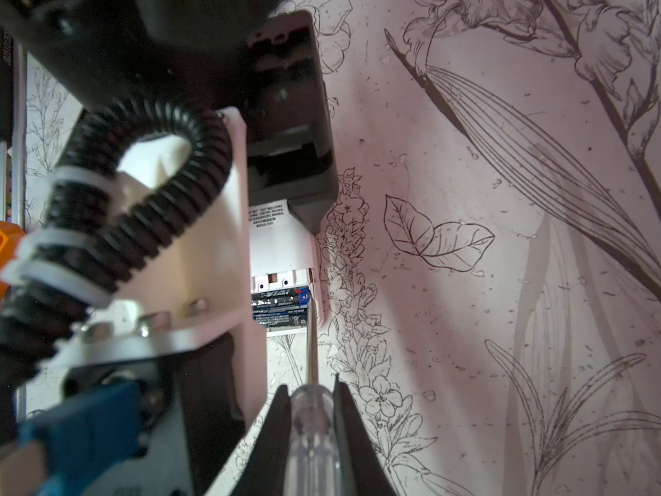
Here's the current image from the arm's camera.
What distance separates the surface at column 520, row 404 from the camera, in centimetres? Format: JSON
Answer:
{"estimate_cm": 15.8}
Where along the depth axis is the surface at column 414, row 96, counting from the camera, in centimetres? Format: JSON
Answer:
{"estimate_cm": 19.2}
Between the surface at column 383, row 41 and the surface at column 631, row 428, which is at greater depth? Format: JSON
Answer:
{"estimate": "surface at column 383, row 41"}
Which object lies further away from the lens, the surface at column 329, row 425 or the surface at column 553, row 334? Format: JSON
Answer:
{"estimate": "surface at column 553, row 334"}
Quick check: how far is the surface at column 414, row 96 from the surface at column 631, row 428, in centimetres? Format: JSON
Answer:
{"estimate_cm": 20.5}
What's the z-distance of the surface at column 467, row 63 from the camera, in centimetres? Format: JSON
Answer:
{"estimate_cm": 19.1}
